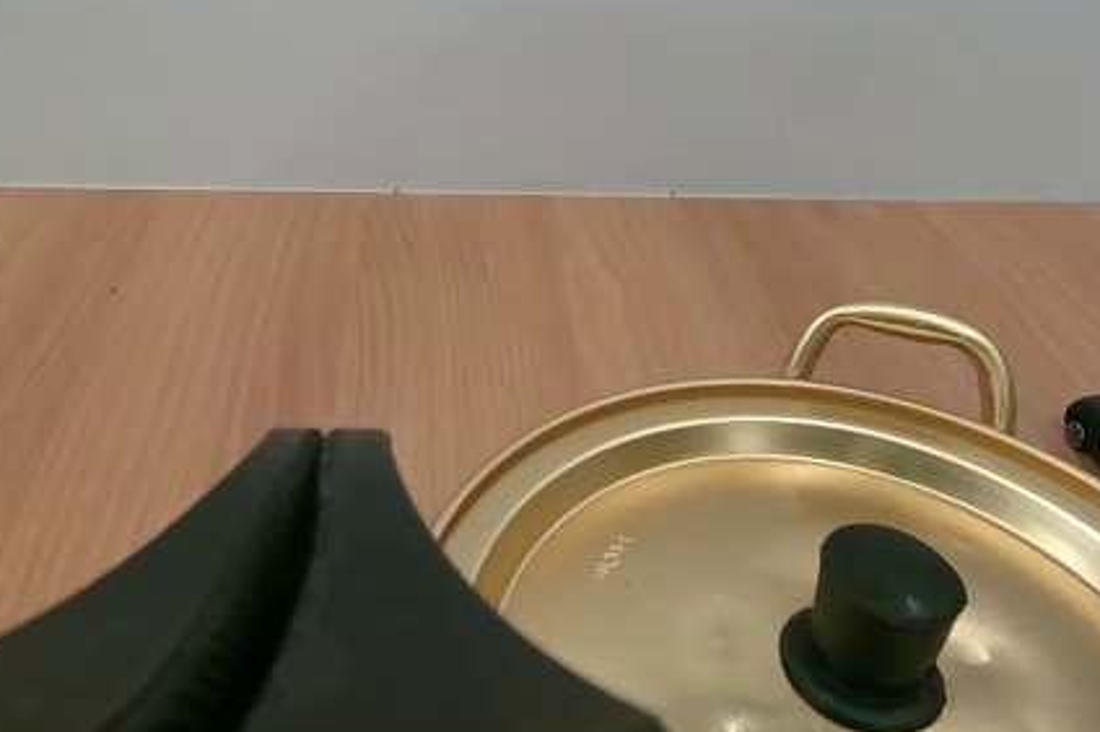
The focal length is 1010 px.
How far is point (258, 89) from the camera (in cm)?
48.4
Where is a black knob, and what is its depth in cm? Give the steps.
Location: (860, 655)
Edge pixels: (839, 719), (921, 543)
Span in the image = sqrt((921 - 839)^2 + (719 - 543)^2) = 194 px
True span: about 3.3 cm
Distance = focal length * true span / span in the image = 1010 * 3.3 / 194 = 17.2 cm
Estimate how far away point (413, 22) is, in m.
0.468
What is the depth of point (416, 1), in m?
0.463
